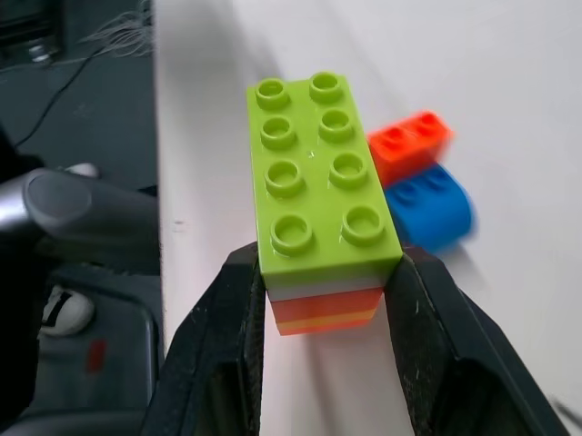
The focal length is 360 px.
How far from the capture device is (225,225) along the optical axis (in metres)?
0.192

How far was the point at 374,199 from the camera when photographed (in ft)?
0.284

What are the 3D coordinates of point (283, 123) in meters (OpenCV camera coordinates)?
(-0.001, -0.026, 0.098)

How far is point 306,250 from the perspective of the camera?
0.081m

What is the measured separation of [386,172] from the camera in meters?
0.147

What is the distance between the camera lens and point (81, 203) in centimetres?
35.8

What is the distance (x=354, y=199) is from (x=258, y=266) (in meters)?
0.028

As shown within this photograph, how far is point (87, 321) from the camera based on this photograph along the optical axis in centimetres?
87.4

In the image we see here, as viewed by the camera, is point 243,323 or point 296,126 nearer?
point 243,323

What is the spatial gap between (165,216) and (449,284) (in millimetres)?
162

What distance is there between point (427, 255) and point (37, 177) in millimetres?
387

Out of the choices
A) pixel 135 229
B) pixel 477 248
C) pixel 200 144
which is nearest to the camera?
pixel 477 248

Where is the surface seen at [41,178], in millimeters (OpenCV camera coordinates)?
(-240, -39, 348)

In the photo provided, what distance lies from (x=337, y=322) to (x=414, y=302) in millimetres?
45

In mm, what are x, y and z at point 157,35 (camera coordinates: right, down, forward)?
(-104, -148, 287)

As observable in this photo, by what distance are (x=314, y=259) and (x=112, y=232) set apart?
359mm

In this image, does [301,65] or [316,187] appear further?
[301,65]

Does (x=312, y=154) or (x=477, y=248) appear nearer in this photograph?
(x=312, y=154)

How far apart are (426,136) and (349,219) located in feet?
0.275

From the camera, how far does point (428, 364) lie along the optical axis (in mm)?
65

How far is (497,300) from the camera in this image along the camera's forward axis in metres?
0.159

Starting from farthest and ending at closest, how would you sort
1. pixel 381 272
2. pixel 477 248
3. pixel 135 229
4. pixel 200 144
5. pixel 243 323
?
pixel 135 229, pixel 200 144, pixel 477 248, pixel 381 272, pixel 243 323

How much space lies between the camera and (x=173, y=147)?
223mm
